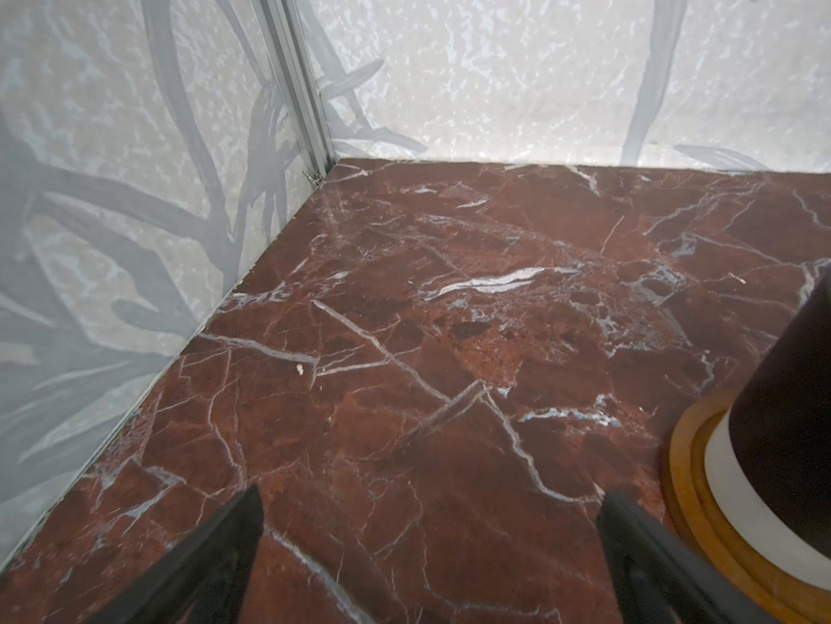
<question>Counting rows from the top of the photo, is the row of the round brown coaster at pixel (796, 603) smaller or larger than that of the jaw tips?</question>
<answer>larger</answer>
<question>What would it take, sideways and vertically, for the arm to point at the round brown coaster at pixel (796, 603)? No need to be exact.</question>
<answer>right by 15 cm, down by 7 cm</answer>
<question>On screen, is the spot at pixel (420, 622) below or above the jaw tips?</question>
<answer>below</answer>
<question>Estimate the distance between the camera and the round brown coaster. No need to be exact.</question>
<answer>about 14 cm</answer>
